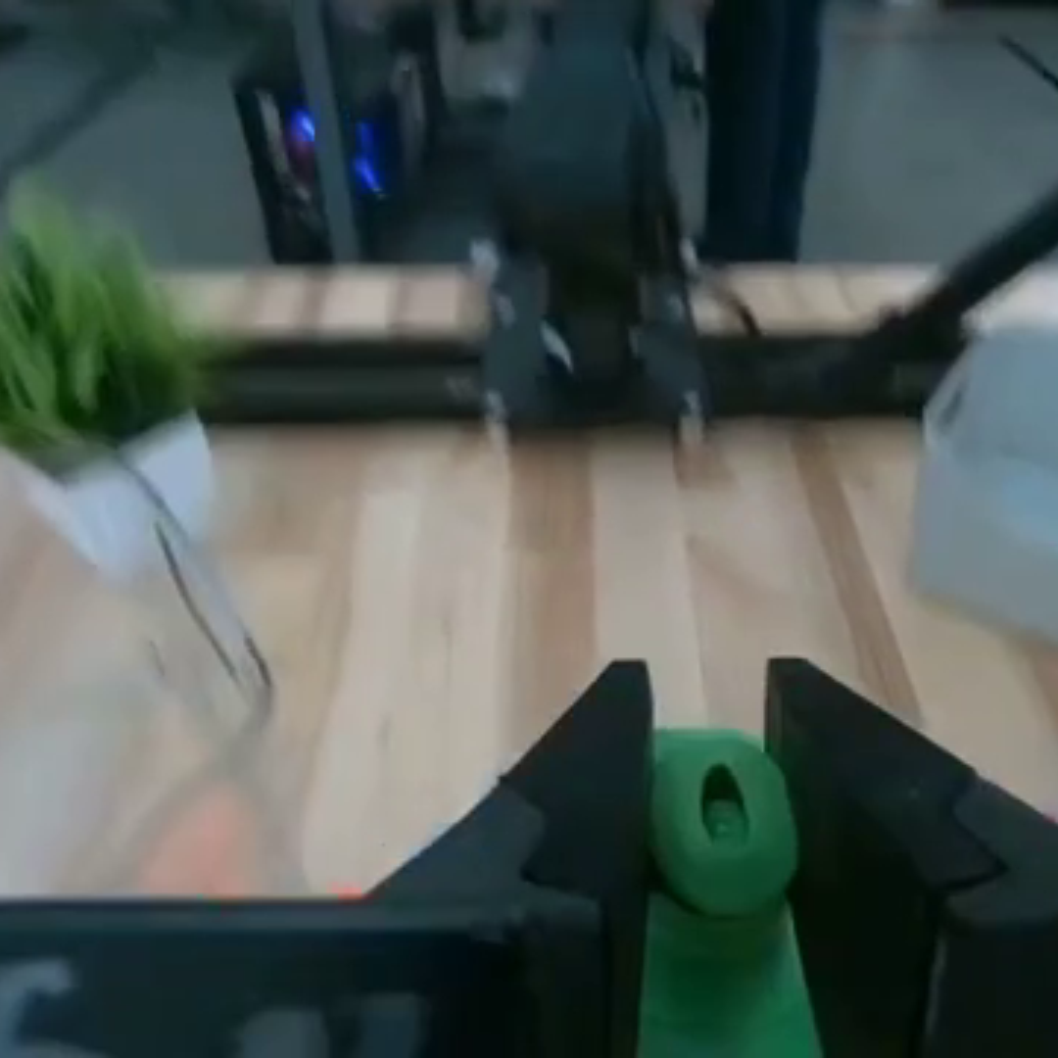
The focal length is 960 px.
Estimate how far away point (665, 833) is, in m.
0.086
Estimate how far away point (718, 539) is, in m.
0.466
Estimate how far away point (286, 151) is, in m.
2.169
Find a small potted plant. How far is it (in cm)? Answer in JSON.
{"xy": [54, 377], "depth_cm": 36.7}
